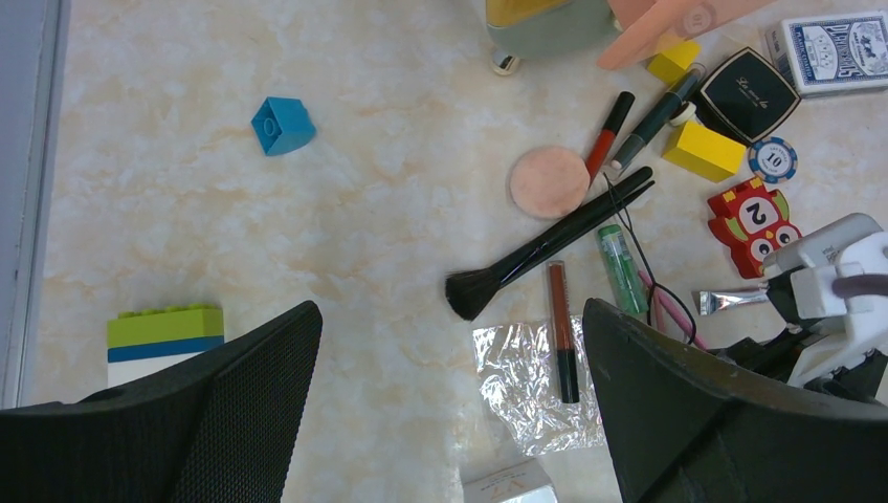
width across the blue block at (282, 123) (cm) = 4.3
the poker chip at (772, 152)/the green-topped brick closer to camera = green-topped brick
the blue block at (282, 123) to the poker chip at (772, 152) dist (cm) = 38.8
